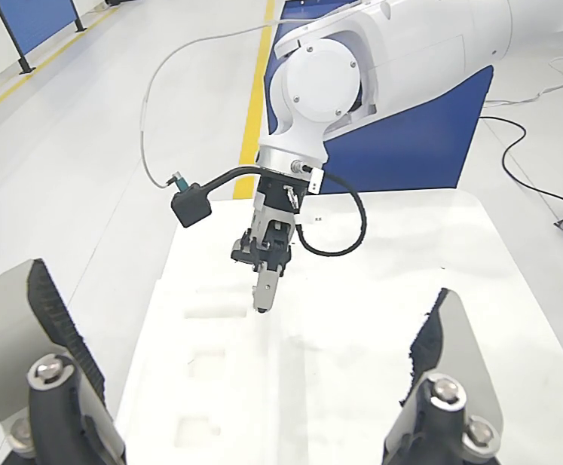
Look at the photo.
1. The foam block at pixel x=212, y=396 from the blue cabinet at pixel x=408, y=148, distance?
613 mm.
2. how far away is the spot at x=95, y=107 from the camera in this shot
2812 mm.
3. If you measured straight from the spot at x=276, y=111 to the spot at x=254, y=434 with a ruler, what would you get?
359 mm.
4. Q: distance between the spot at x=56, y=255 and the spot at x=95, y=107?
1699 mm.
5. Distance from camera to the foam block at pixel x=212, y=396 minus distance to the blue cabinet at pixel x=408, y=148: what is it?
-344 mm.
